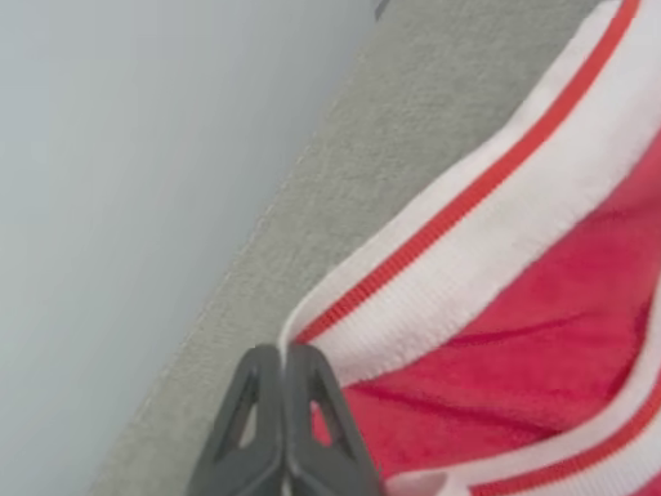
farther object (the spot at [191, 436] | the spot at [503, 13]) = The spot at [503, 13].
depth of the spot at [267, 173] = 40 cm.
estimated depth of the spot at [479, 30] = 27 cm.
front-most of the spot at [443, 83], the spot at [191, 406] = The spot at [191, 406].
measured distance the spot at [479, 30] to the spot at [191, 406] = 19 cm.
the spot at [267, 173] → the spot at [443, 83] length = 16 cm.
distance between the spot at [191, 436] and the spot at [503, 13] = 21 cm.
